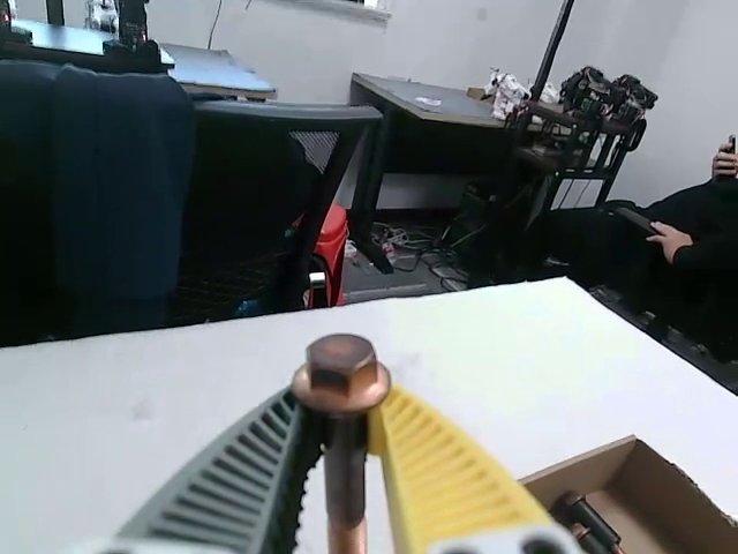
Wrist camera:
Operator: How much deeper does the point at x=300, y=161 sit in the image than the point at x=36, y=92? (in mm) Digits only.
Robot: 260
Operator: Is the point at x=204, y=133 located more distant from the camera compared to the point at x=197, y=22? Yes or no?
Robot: No
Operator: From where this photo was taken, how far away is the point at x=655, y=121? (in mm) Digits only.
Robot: 2429
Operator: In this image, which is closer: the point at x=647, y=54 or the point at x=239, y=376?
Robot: point at x=239, y=376
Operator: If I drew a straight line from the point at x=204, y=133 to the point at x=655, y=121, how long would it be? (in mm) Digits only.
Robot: 2410
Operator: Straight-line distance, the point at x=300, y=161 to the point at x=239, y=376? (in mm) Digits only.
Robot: 423
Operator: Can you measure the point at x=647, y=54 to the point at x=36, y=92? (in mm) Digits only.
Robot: 2647
